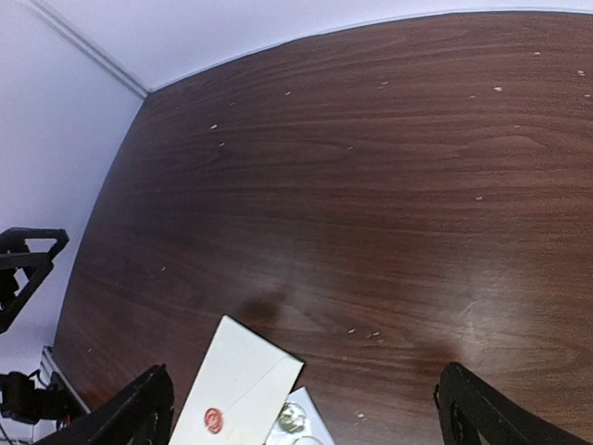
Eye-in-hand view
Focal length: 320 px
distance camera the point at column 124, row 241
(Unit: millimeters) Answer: 494 mm
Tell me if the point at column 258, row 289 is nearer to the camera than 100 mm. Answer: No
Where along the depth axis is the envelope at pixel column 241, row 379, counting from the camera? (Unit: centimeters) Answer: 29 cm
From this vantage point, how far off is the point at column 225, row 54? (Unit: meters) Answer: 0.58 m
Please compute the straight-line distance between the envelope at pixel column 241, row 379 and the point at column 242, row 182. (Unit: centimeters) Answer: 24 cm
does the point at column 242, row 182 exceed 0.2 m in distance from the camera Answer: Yes
